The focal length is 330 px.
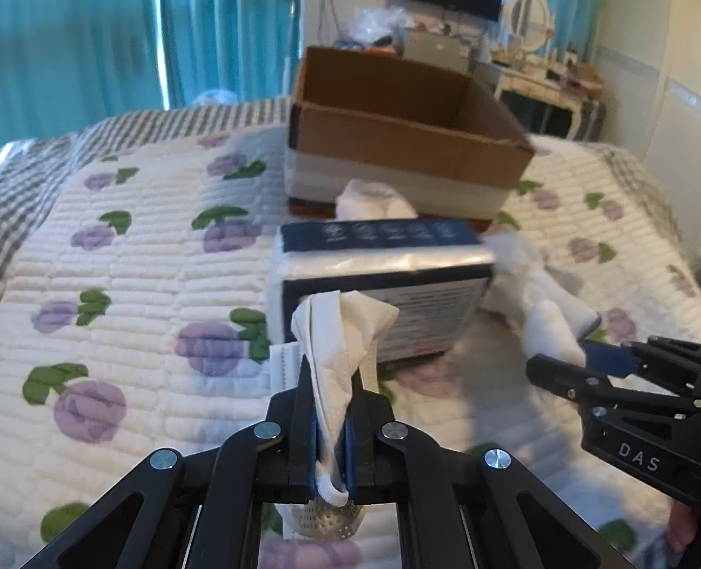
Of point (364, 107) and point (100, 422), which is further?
point (364, 107)

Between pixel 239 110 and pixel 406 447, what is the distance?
51.3 centimetres

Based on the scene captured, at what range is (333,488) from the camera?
0.072 metres

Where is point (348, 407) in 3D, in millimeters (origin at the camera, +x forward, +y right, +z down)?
(91, 0, 35)

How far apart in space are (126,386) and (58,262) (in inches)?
6.08

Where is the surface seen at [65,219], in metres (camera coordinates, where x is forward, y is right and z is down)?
(0.247, -0.293, -0.068)

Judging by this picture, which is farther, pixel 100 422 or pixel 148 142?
pixel 148 142

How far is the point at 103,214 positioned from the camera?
0.263 m

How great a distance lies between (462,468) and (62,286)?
29.3 cm

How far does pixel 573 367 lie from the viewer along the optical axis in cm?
14.3

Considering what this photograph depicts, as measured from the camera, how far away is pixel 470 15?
153.4 centimetres

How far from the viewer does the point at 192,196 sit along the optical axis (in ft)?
0.984

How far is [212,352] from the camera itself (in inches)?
7.83

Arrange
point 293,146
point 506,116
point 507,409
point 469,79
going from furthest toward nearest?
point 469,79, point 506,116, point 293,146, point 507,409

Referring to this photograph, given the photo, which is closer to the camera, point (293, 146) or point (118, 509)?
point (118, 509)

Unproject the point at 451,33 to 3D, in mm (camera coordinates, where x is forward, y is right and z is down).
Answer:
(1455, 611, -1435)

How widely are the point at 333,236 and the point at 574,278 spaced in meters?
0.241

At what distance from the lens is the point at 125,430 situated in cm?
14.0

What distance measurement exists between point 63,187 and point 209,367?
320 mm

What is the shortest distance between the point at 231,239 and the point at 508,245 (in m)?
0.222

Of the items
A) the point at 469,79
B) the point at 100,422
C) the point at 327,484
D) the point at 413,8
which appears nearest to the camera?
the point at 327,484

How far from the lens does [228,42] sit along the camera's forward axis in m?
1.581

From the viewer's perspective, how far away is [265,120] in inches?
16.25
